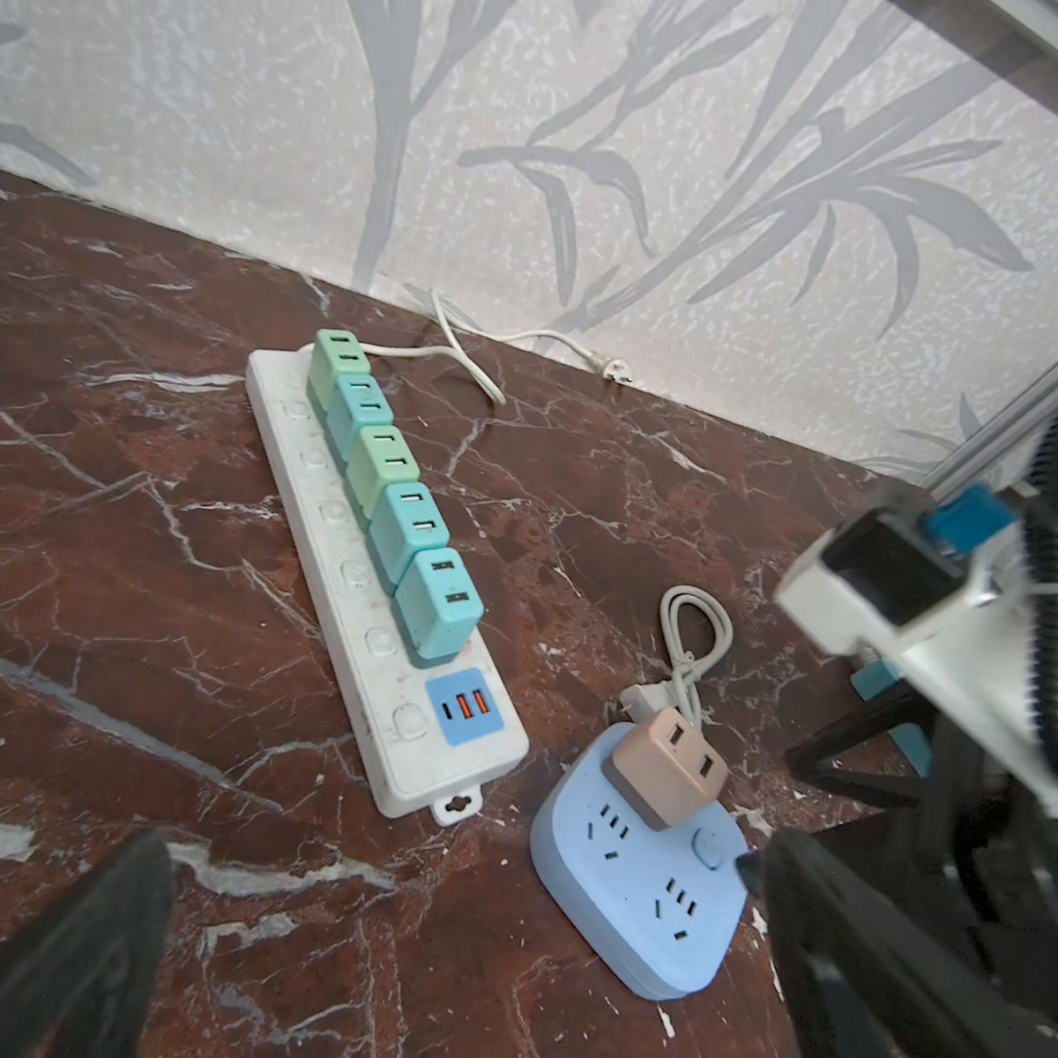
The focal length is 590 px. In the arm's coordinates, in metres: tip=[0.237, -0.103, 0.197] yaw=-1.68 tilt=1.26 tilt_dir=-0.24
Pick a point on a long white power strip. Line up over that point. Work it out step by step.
Long white power strip: at (333, 567)
Going straight down, the gripper lands at: (266, 1029)
Gap right in the image ~ -0.008 m (as if seen from straight overhead; perspective puts the point's pixel right of the landing spot)
Gap up in the image ~ 0.185 m
Image right, in the arm's axes = (cos(yaw), sin(yaw)) = (cos(-1.68), sin(-1.68)) = (-0.109, -0.994)
Image up, in the arm's axes = (-sin(yaw), cos(yaw)) = (0.994, -0.109)
Move = gap right * image right + gap up * image up = -0.008 * (-0.109, -0.994) + 0.185 * (0.994, -0.109) = (0.185, -0.012) m
Target = tip + move = (0.237, -0.103) + (0.185, -0.012) = (0.422, -0.115) m
Length of the move = sqrt(0.185**2 + (-0.012)**2) = 0.185 m
Lined up already (within 0.02 m)? 0.185 >= 0.02, so no
